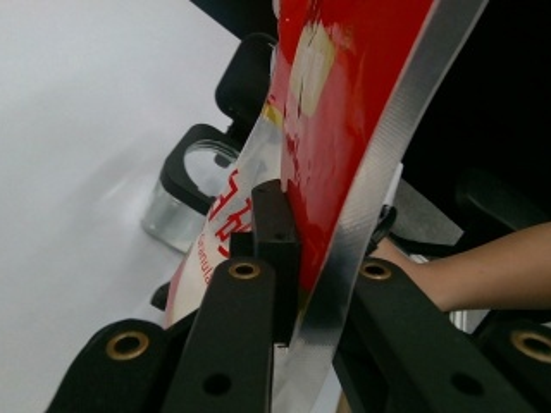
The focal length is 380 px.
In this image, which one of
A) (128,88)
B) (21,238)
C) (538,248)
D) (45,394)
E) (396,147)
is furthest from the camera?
(128,88)

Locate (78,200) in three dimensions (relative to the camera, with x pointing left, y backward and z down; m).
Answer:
(0.165, -0.300, -0.005)

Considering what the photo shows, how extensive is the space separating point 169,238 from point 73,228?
0.251 feet

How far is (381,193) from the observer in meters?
0.066

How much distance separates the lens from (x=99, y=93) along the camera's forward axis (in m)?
0.368

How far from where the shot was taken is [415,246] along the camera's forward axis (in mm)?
1470

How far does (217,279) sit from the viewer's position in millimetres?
72

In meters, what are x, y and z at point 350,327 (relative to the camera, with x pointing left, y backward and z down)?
(-0.015, -0.075, 0.024)

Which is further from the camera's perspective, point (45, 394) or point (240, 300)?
point (45, 394)

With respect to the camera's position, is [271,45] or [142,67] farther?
[142,67]

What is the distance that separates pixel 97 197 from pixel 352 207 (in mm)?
295

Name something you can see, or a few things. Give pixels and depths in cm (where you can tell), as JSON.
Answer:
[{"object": "jar", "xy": [190, 195], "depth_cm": 26.2}, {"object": "pouch", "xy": [329, 110]}]

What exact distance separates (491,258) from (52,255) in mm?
370

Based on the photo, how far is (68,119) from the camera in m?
0.334

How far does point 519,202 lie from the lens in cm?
48.3

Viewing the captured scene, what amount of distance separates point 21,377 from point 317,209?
247mm

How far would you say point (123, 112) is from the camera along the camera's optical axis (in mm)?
372

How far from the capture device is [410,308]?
0.066 meters
